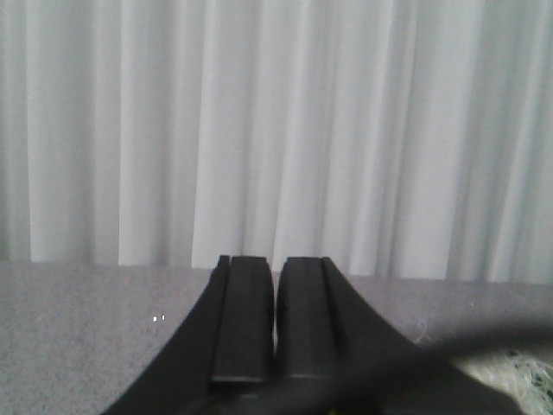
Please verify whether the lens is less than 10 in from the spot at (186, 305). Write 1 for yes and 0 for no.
0

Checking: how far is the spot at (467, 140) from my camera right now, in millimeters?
746 mm, roughly.

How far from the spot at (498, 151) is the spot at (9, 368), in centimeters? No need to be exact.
Just about 80 cm.

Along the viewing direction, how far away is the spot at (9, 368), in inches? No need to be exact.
About 19 in from the camera.

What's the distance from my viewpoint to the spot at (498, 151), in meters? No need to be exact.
Around 0.76 m.

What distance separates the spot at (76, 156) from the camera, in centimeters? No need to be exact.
Maybe 74 cm.

